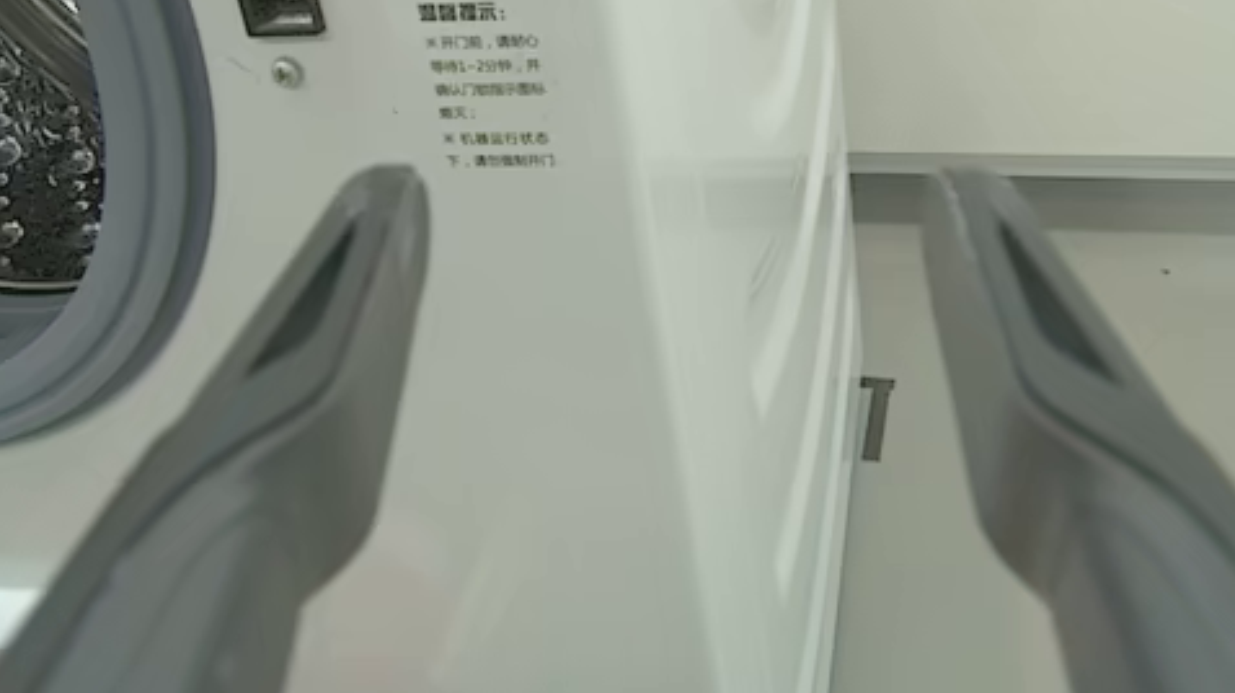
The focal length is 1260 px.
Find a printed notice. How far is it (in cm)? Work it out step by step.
Pixel: (492, 94)
Opposite edges: (477, 0), (504, 168)
Apparent span = sqrt((504 - 477)**2 + (168 - 0)**2) = 170 px
Physical span ~ 3.9 cm
Distance = focal length * physical span / apparent span = 1260 * 3.9 / 170 = 28.9 cm
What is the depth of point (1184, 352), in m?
0.780
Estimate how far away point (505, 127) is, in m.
0.286
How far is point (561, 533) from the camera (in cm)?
34.3
